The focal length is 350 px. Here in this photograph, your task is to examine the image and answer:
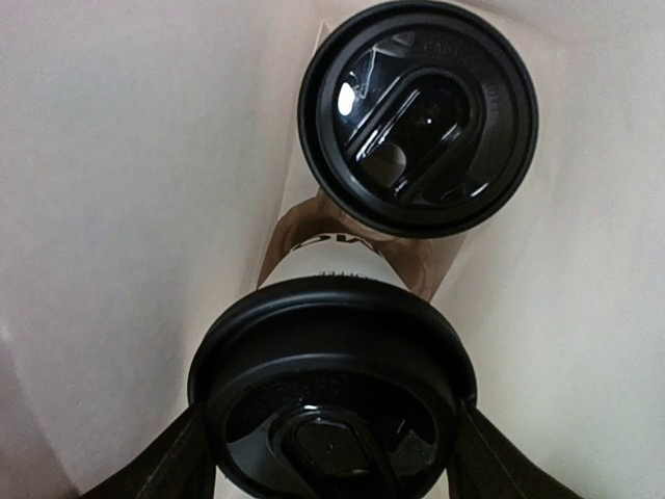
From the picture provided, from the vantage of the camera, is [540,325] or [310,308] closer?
[310,308]

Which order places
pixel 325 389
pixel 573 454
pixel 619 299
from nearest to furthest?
pixel 325 389
pixel 619 299
pixel 573 454

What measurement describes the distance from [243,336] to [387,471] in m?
0.053

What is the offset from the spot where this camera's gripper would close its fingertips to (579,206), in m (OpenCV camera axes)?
(0.149, -0.075, 0.082)

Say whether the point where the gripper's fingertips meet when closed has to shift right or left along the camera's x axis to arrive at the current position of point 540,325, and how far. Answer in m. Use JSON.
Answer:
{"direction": "right", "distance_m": 0.139}

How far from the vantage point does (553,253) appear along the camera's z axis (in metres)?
0.191

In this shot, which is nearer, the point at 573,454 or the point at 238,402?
the point at 238,402

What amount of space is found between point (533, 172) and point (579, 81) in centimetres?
6.6

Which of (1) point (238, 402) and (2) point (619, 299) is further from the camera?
(2) point (619, 299)

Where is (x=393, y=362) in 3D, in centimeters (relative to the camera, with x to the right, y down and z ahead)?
(1.4, 2.6, 7.5)

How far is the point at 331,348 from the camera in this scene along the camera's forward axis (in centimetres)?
7.5

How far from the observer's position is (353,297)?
0.084m

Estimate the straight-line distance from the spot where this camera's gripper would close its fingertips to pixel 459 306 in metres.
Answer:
0.172

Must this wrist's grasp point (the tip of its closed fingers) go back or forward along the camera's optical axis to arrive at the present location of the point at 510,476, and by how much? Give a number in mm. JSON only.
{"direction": "back", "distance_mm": 40}

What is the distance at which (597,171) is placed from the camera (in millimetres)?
164

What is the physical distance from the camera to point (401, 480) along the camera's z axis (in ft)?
0.262

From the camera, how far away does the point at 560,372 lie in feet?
0.633

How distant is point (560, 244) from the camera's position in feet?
0.613

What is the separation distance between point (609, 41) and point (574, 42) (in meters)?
0.023

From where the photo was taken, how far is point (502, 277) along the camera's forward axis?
21.6 cm

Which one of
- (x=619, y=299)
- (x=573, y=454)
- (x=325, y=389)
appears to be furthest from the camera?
(x=573, y=454)

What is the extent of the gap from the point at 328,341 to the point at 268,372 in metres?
0.015

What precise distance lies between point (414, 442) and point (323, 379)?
0.087 feet

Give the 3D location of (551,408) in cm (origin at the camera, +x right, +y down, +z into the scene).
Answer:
(15.6, 11.5, 19.8)

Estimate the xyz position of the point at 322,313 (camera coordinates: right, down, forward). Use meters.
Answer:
(-0.002, 0.017, 0.084)

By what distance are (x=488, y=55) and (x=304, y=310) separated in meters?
0.110

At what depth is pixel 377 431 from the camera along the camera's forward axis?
0.079 meters
